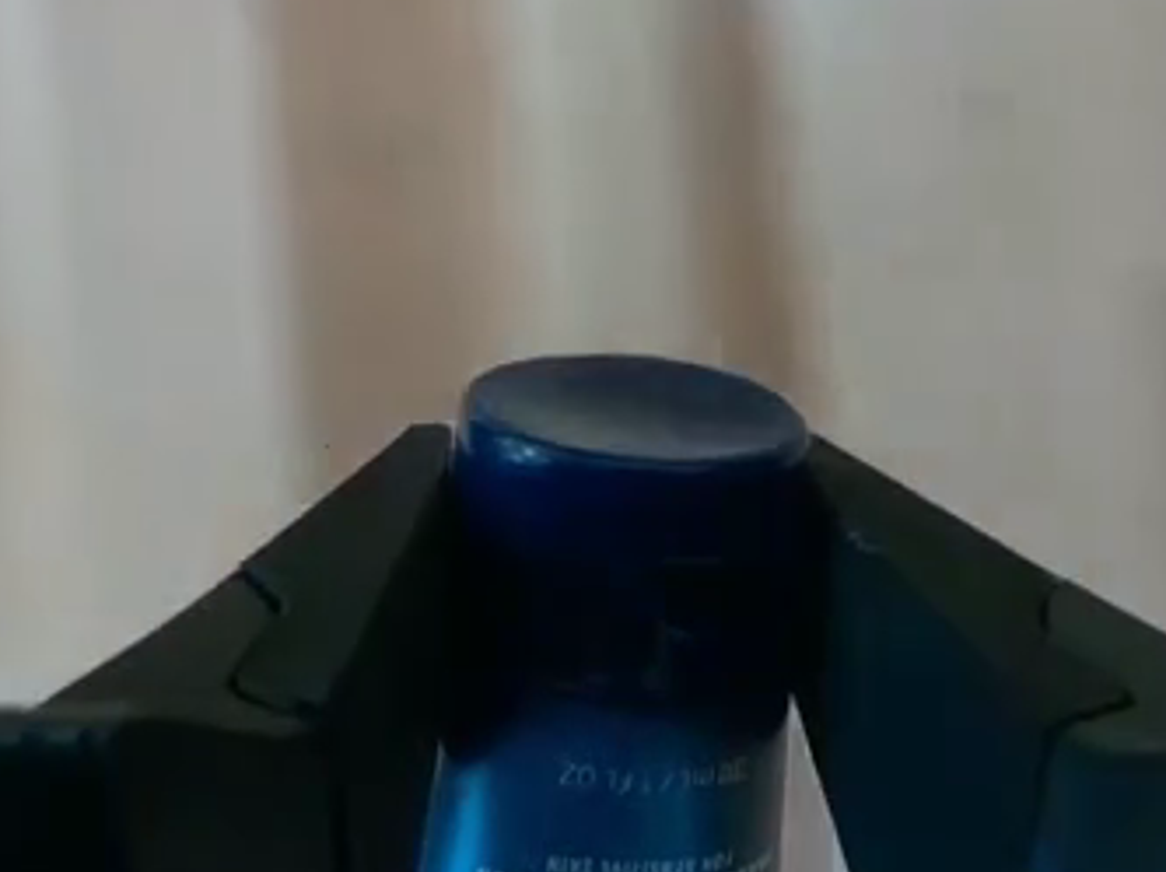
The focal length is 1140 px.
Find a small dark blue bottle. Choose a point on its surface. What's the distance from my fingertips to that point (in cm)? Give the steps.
Where the fingertips would meet: pixel (610, 503), depth ≈ 11.0 cm
Small dark blue bottle: pixel (625, 457), depth ≈ 8.7 cm
Ahead = object depth - fingertip depth = 8.7 - 11.0 = -2.3 cm
Right of the fingertips ≈ -0.1 cm
Down from the fingertips ≈ -0.7 cm
Total distance = sqrt(ahead^2 + right^2 + down^2) = sqrt((-2.3)^2 + (-0.1)^2 + (-0.7)^2) = 2.4 cm
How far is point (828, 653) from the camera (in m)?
0.09
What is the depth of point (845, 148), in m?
0.18
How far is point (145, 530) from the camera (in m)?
0.21
